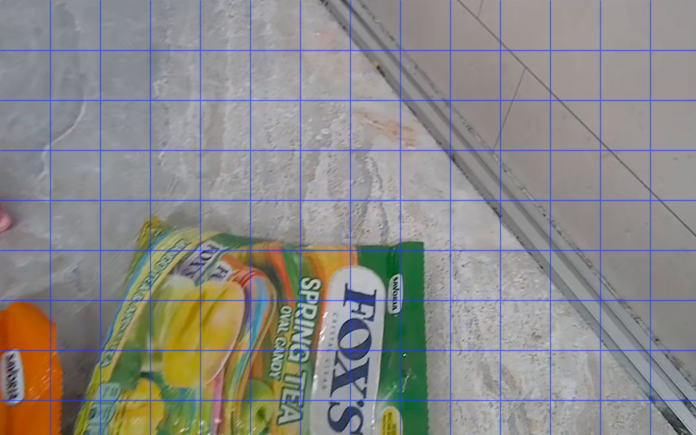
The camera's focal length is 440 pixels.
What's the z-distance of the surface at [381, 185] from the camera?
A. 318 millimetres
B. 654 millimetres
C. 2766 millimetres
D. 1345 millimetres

A

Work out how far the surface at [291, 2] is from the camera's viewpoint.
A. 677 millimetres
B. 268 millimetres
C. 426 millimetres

C

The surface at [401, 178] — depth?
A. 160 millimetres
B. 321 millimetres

B

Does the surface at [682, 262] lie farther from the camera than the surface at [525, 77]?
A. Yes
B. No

B

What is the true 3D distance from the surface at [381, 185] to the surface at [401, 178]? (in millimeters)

16 millimetres

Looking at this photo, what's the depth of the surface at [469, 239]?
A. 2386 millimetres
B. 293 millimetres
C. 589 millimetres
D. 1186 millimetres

B

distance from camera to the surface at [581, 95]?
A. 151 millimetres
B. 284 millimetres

B

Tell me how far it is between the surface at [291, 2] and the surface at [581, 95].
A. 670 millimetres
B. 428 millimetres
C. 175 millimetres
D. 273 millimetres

D

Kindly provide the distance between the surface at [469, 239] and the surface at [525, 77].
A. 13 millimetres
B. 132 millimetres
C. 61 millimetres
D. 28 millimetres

B

